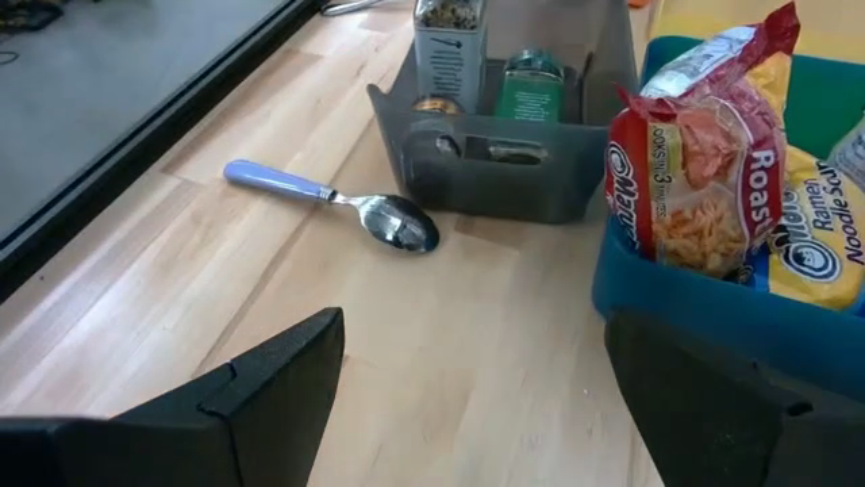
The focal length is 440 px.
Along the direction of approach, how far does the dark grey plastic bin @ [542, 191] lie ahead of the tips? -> 14.9cm
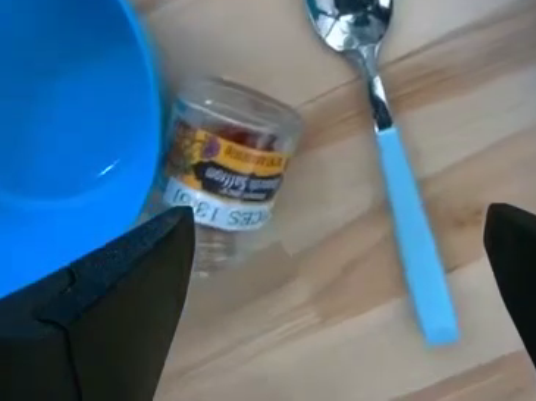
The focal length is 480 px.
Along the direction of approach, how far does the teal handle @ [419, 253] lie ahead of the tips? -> 5.5cm
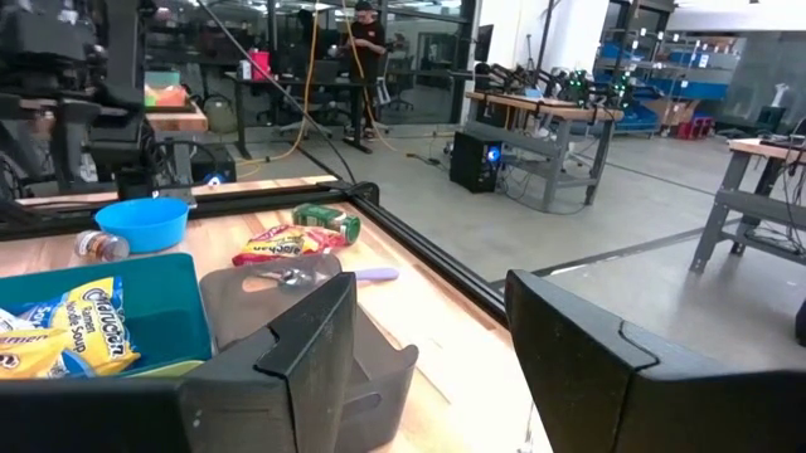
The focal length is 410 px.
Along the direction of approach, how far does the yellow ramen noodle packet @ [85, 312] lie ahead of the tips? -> 21.8cm
